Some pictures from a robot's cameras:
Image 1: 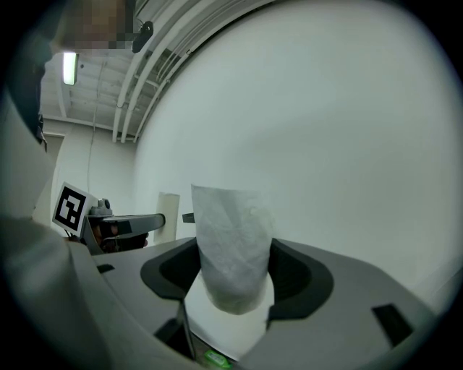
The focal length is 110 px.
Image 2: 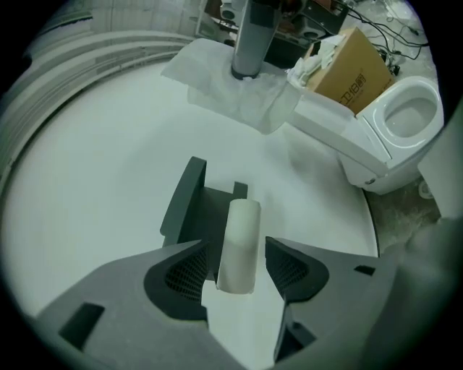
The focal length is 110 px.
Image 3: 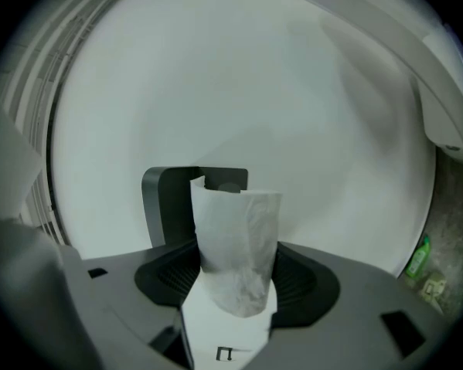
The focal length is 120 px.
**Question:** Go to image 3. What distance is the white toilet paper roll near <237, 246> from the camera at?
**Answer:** 70mm from the camera.

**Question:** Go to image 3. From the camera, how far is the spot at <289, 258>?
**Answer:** I'd say 61mm.

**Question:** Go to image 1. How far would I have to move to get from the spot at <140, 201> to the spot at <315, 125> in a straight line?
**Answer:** Estimated: 1464mm.

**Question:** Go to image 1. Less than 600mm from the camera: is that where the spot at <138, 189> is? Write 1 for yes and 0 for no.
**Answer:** 0

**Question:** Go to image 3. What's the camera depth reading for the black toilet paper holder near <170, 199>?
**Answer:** Roughly 113mm.

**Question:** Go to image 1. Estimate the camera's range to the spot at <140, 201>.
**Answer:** Its depth is about 986mm.

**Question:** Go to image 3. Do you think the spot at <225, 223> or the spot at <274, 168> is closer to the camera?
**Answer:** The closer one is the spot at <225, 223>.

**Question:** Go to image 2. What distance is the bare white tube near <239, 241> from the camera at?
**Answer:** 94mm, roughly.

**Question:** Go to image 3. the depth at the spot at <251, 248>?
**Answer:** 70mm.

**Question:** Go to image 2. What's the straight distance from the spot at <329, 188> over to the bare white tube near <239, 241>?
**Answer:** roughly 410mm

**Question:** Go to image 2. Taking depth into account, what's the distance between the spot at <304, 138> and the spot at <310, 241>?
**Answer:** About 433mm, straight-line.

